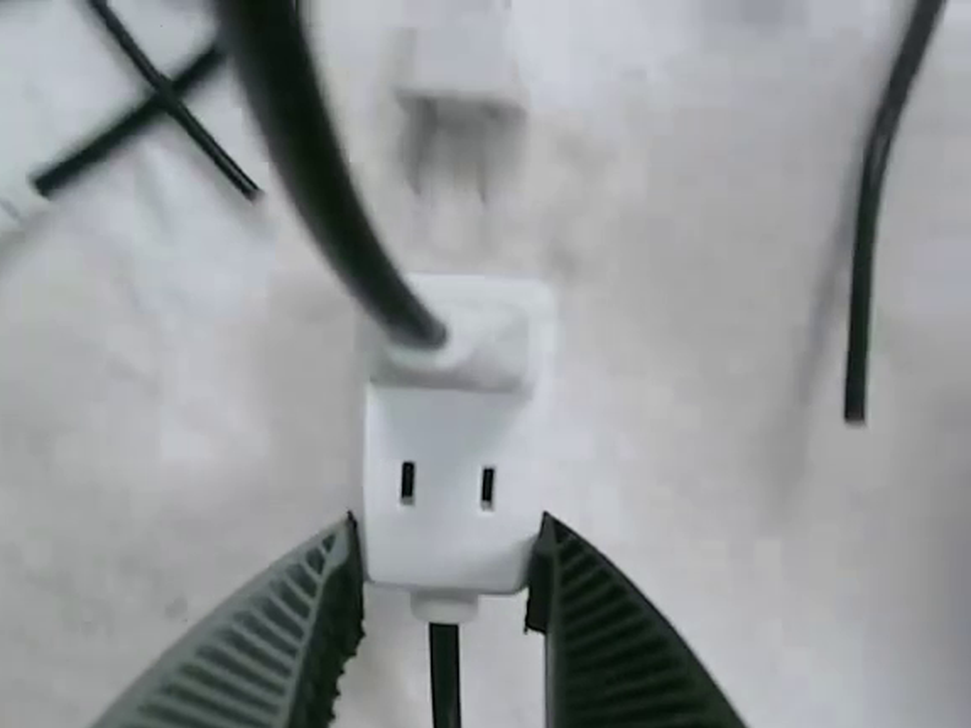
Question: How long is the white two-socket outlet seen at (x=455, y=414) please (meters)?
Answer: Roughly 0.05m

